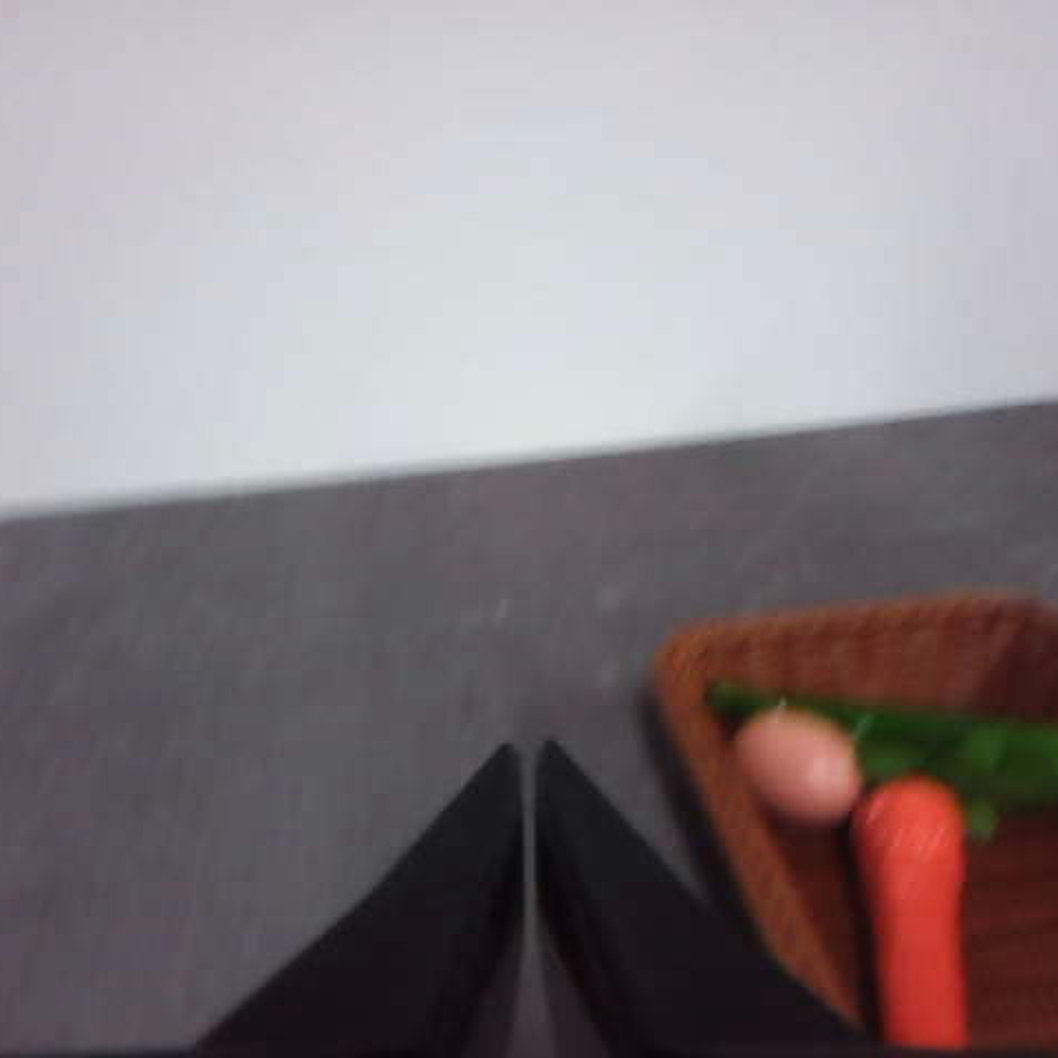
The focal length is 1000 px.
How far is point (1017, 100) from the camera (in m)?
0.698
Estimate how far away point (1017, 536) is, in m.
0.651
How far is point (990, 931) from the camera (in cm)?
37.8
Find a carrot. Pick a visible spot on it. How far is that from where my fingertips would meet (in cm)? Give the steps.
Where the fingertips would meet: at (538, 770), depth ≈ 12.3 cm
Carrot: at (907, 825), depth ≈ 37.3 cm
Forward = object depth − fingertip depth = 37.3 − 12.3 = 25.0 cm
Right of the fingertips ≈ 13.9 cm
Down from the fingertips ≈ 8.0 cm
Straight-line distance = √(forward² + right² + down²) = √(25.0² + 13.9² + 8.0²) = 29.7 cm
